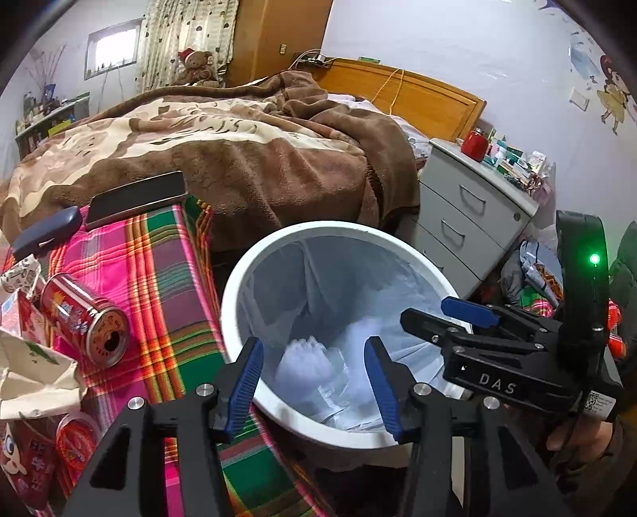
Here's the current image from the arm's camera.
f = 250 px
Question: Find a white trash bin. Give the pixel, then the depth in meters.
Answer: (238, 286), 0.195 m

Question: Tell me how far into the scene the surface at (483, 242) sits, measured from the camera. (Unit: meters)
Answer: 0.603

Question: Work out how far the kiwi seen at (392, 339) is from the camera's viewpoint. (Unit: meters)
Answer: kiwi not visible

